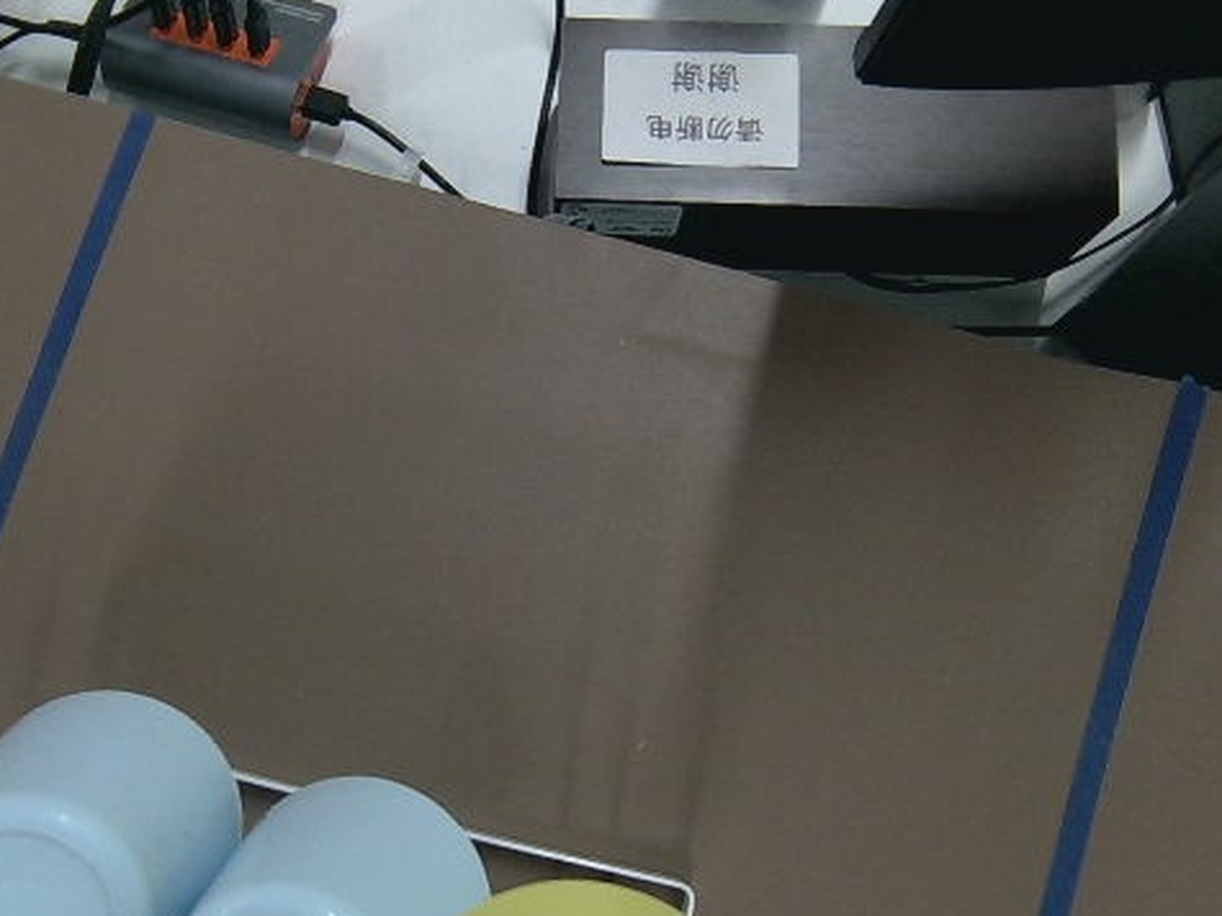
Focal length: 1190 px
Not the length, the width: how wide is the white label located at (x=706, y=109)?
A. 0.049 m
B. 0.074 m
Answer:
A
